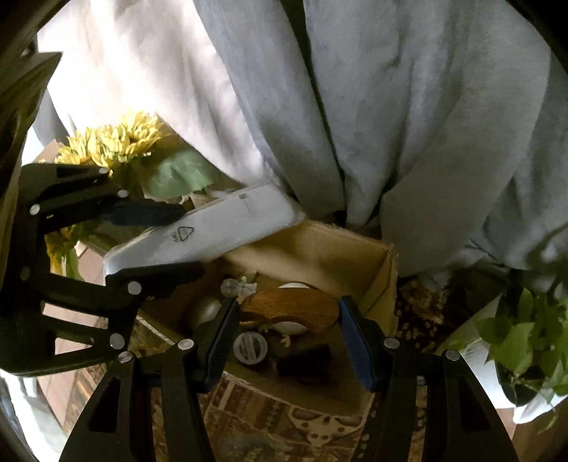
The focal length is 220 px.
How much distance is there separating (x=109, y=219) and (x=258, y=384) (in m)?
0.14

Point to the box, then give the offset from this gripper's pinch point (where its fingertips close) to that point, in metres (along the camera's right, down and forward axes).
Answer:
[319, 256], offset (0.033, -0.024, 0.103)

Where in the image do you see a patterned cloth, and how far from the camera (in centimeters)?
(284,419), 21.4 centimeters

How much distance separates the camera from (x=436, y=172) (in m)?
0.12

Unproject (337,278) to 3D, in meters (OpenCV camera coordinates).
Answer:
(0.059, 0.040, 0.256)

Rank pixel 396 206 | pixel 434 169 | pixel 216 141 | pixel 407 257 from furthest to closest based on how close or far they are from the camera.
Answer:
pixel 216 141
pixel 407 257
pixel 396 206
pixel 434 169

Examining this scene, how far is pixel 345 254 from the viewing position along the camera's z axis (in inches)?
8.39

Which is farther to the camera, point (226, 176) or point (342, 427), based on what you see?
point (226, 176)

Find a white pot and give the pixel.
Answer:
[478, 360]

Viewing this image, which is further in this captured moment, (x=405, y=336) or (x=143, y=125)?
(x=405, y=336)

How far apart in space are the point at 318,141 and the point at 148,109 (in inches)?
9.08

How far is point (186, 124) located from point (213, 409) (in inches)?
14.78

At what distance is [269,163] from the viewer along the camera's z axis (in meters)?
0.33

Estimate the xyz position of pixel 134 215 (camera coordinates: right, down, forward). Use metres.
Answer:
(-0.094, -0.017, 0.110)

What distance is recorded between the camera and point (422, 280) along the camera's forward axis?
0.29m

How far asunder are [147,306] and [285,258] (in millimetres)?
172

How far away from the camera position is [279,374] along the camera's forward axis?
0.24m

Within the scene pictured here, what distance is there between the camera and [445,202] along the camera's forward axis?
0.14 metres

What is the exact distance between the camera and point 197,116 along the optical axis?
0.743ft

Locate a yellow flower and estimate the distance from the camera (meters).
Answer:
(117, 142), 0.167 meters

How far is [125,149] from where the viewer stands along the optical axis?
179 millimetres
